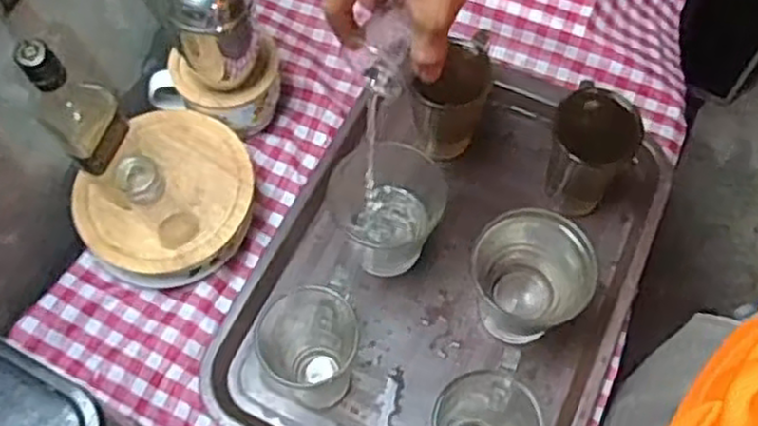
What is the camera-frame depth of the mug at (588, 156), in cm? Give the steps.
Edges: (585, 80), (585, 215)
True size parallel to the image plane ~ 11.8 cm
Size in the image = 215 - 80 = 135 px
Focal length ~ 740 px
Depth = focal length * true size / size in the image = 740 * 11.8 / 135 = 64.7 cm
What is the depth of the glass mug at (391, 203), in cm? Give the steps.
Edges: (387, 141), (387, 277)
True size parallel to the image plane ~ 11.9 cm
Size in the image = 277 - 141 = 136 px
Depth = focal length * true size / size in the image = 740 * 11.9 / 136 = 64.8 cm
